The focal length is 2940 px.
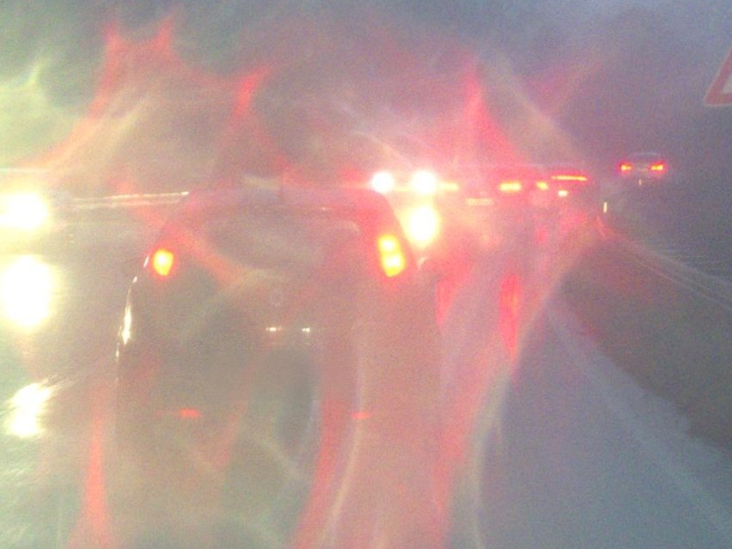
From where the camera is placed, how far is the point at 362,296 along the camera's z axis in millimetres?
13744

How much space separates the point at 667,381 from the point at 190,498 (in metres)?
7.10

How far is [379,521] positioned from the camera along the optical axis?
13.7 meters

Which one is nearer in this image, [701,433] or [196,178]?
[196,178]

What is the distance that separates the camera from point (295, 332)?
45.2 ft

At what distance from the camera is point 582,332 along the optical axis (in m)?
20.2

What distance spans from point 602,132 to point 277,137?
22.1ft

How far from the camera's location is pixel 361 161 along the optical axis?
1386 centimetres

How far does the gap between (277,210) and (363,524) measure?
1.57 meters

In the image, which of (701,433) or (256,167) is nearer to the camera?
(256,167)

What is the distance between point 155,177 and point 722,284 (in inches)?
282

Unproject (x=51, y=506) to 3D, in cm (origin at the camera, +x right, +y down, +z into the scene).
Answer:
(-144, 106, 1349)

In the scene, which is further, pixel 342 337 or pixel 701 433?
pixel 701 433

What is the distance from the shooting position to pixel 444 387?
13.7m

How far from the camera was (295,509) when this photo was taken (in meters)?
13.8

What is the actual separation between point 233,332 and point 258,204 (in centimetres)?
62

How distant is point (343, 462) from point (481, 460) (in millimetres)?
643

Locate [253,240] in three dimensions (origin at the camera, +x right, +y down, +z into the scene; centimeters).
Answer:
(-53, -16, 1383)

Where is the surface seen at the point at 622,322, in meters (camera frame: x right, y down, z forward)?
(1.76, 0.33, 20.36)

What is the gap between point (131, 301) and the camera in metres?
13.8

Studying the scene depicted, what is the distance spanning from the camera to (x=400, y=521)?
13.7 metres
